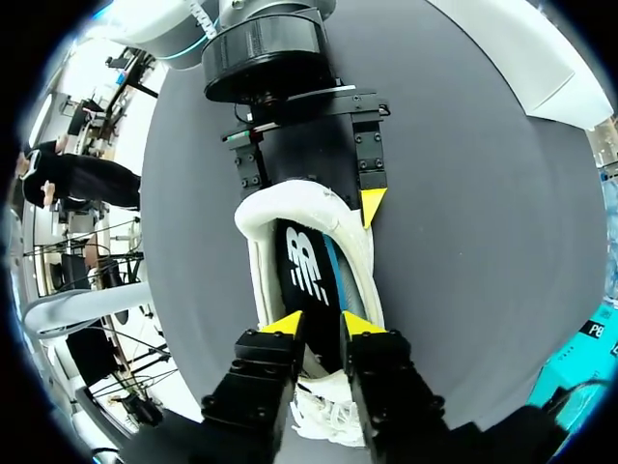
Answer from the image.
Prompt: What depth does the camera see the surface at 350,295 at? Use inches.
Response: About 4.6 in.

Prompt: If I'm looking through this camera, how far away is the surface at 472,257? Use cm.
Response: Its depth is about 16.6 cm.

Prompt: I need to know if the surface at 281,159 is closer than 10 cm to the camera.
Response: No

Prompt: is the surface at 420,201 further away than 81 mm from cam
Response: Yes

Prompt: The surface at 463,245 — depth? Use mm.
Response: Roughly 168 mm from the viewpoint.

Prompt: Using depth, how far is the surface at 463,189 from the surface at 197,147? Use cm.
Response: The distance is about 34.9 cm.

